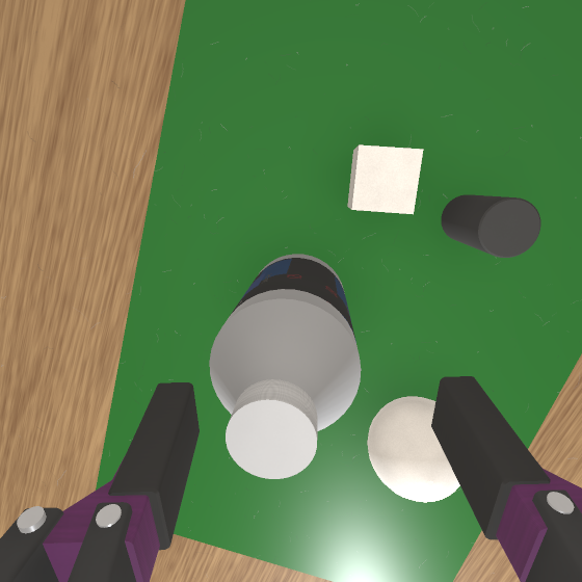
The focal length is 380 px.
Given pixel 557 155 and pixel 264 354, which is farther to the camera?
pixel 557 155

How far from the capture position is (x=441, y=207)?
25.1 cm

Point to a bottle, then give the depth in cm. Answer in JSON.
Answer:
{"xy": [285, 364], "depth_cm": 14.1}

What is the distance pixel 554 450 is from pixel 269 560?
0.842 ft

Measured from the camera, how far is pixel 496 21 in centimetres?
22.1

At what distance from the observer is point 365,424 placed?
0.978ft

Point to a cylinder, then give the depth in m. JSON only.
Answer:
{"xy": [492, 223], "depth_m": 0.191}

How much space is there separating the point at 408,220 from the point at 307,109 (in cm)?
9.7

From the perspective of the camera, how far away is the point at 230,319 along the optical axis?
0.540 feet

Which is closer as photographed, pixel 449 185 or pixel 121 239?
pixel 449 185

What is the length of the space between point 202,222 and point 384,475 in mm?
207

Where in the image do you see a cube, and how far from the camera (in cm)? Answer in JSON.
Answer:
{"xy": [385, 179], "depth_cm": 21.5}

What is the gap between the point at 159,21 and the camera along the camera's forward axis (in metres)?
0.234

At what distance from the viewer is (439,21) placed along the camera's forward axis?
0.223 m

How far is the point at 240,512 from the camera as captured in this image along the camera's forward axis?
1.083 ft

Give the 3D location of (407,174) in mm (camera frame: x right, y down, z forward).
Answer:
(66, -66, 214)

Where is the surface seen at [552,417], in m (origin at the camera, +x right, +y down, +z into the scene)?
(0.196, 0.095, 0.286)

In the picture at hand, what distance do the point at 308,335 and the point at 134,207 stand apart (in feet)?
0.592

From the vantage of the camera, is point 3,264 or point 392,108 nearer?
point 392,108

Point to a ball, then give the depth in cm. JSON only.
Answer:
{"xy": [409, 451], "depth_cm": 23.3}

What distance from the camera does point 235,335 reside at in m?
0.157
